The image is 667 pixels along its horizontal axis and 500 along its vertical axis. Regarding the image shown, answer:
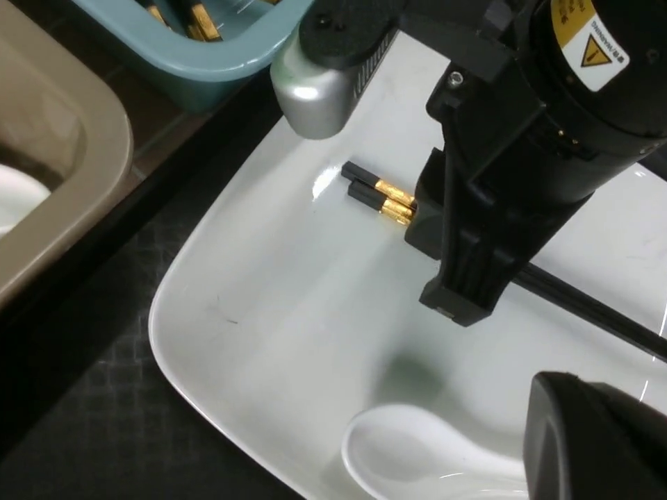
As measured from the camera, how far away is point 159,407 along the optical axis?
259mm

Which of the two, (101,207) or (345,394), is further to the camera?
(345,394)

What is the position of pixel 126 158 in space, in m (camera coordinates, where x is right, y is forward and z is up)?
(-0.066, 0.202, 0.029)

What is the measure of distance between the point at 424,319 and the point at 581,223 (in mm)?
109

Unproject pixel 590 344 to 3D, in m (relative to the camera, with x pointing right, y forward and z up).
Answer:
(0.129, 0.313, -0.047)

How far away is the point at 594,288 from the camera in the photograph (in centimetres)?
32.4

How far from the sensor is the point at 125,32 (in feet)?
0.713

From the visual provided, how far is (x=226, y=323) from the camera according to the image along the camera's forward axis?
0.273m

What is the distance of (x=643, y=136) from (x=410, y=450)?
0.539 feet

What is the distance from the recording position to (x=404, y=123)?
330 mm

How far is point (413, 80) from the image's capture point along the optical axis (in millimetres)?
340

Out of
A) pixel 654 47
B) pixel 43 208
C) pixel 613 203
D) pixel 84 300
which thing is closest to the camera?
pixel 654 47

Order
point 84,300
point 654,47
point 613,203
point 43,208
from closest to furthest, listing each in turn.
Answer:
point 654,47, point 43,208, point 84,300, point 613,203

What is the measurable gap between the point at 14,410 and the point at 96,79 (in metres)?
0.134

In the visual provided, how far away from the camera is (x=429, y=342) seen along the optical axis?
0.294 meters

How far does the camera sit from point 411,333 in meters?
0.294

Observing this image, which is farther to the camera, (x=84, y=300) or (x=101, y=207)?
(x=84, y=300)

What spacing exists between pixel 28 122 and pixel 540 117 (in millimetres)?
170

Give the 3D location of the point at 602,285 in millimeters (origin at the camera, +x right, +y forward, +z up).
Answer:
(140, 326, -19)

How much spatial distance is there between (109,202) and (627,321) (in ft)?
0.831

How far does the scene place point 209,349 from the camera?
26.6cm

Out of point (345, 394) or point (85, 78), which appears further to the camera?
point (345, 394)

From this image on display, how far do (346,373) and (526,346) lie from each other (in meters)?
0.092
